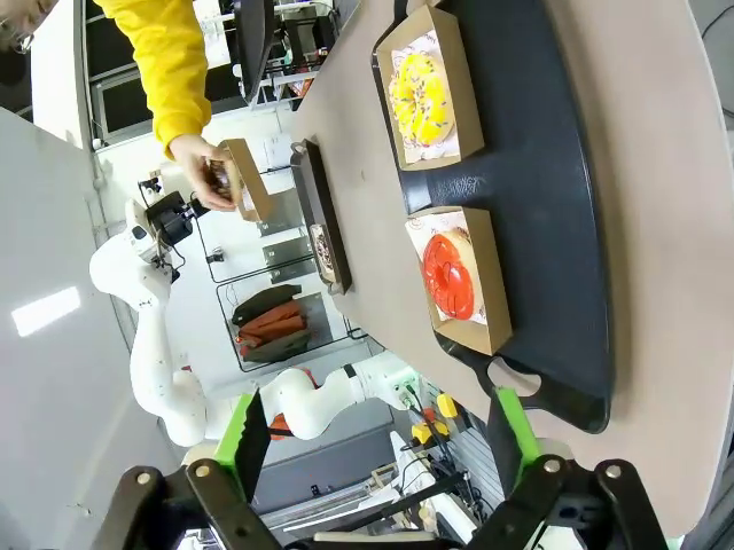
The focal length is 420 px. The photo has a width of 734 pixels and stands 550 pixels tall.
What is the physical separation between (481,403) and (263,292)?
399.1 centimetres

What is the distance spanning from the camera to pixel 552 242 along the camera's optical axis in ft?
1.004

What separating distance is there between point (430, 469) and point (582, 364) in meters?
0.973

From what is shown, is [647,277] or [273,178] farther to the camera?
[273,178]

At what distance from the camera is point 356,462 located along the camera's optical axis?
5.100 meters

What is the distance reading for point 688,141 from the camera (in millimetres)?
170

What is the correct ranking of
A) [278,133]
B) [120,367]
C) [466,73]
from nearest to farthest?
[466,73]
[120,367]
[278,133]

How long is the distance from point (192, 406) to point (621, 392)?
99.0 cm

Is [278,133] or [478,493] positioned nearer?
[478,493]

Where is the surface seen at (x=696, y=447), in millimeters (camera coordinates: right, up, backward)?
(226, -112, -205)

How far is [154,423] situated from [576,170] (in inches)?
176.37

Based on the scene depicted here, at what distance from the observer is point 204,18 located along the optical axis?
8.231 ft

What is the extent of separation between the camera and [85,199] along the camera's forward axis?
337.7 centimetres

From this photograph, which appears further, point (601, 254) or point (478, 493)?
point (478, 493)

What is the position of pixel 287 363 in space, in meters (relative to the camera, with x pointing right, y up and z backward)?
(-0.908, -0.895, -4.563)

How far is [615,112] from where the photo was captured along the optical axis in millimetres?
213

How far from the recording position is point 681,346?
21.1cm

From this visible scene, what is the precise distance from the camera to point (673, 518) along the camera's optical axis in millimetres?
226

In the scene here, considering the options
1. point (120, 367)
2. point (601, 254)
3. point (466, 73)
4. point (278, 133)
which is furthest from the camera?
point (278, 133)

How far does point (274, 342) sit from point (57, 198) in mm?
2607

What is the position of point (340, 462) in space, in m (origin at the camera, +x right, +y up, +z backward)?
(-0.362, -2.307, -5.045)

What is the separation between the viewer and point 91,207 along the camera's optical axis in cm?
350.0

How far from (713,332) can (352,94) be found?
0.601 m
